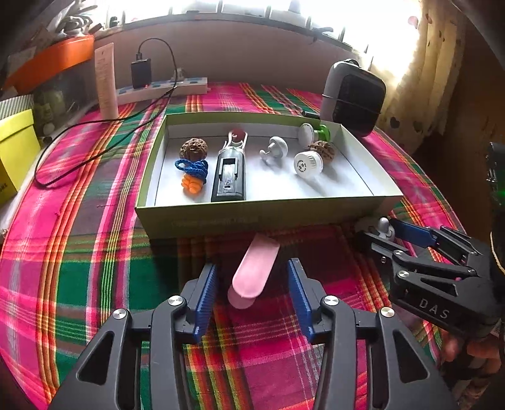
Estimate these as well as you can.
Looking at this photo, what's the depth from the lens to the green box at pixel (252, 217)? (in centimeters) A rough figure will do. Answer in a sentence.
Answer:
From the viewpoint of this photo, the green box at pixel (252, 217) is 13 centimeters away.
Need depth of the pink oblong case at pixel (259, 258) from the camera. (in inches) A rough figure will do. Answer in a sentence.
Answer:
Seen from the camera, the pink oblong case at pixel (259, 258) lies at a depth of 4 inches.
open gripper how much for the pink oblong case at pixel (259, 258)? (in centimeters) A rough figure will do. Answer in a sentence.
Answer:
The physical width of the pink oblong case at pixel (259, 258) comes out to 2 centimeters.
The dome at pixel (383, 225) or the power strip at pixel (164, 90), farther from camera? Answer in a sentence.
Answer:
Given the dome at pixel (383, 225) and the power strip at pixel (164, 90), the farther one from the lens is the power strip.
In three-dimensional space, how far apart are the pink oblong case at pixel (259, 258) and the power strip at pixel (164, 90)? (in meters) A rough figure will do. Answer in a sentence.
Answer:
Measured in 3D, the distance from the pink oblong case at pixel (259, 258) to the power strip at pixel (164, 90) is 0.39 meters.
